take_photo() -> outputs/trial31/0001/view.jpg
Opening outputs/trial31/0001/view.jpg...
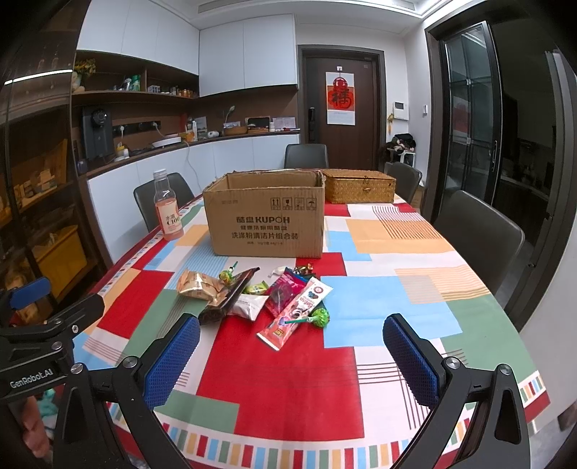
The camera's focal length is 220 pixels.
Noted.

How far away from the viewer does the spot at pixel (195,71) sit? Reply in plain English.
It's 156.4 cm away.

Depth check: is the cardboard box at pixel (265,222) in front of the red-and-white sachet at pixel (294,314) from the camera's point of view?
No.

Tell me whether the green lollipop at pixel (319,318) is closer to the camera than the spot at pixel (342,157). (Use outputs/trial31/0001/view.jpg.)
Yes.

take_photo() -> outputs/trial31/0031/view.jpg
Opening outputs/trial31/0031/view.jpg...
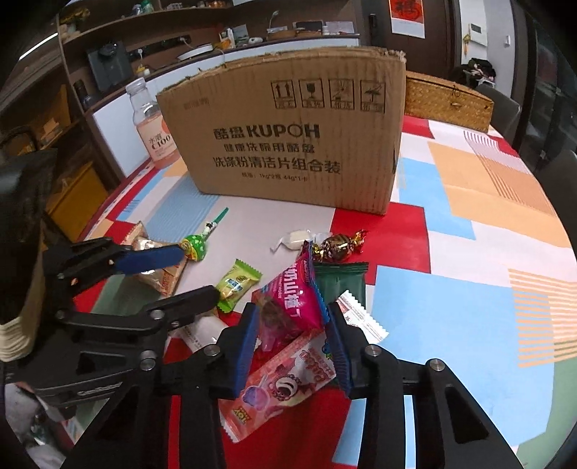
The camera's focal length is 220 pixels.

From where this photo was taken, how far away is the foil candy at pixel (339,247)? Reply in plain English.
Its depth is about 17.5 cm.

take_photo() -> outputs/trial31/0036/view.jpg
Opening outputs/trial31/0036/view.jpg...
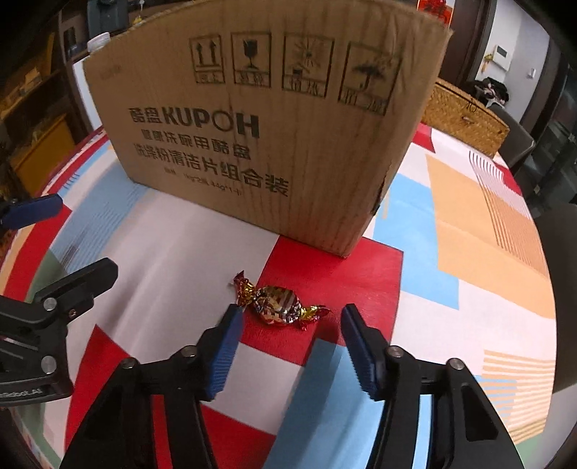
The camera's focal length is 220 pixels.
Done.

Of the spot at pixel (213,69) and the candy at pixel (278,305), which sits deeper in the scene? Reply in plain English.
My answer is the candy at pixel (278,305).

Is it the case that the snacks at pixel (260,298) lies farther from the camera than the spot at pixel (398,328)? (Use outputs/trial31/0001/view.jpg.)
Yes.

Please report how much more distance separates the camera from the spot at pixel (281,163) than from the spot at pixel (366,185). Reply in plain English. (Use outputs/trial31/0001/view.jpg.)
Close to 139.9 cm.

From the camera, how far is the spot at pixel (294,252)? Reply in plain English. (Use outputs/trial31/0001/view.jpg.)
The depth is 45.0 cm.

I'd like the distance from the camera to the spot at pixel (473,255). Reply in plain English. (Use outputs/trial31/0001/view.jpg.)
It's roughly 48.1 cm from the lens.

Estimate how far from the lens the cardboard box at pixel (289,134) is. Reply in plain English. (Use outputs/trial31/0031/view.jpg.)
Around 16.5 cm.

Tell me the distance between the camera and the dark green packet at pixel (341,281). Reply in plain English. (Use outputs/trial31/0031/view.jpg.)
It's 16.1 cm away.

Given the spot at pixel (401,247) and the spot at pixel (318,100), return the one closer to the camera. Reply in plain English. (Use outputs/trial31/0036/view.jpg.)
It looks like the spot at pixel (318,100) is nearer.

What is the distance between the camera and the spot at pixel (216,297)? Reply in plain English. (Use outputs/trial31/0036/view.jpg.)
Maybe 13.6 cm.

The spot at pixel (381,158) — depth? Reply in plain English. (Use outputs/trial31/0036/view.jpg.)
Roughly 7.7 cm.

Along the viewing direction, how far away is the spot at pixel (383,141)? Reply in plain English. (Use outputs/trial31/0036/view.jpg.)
The spot at pixel (383,141) sits about 7.1 cm away.

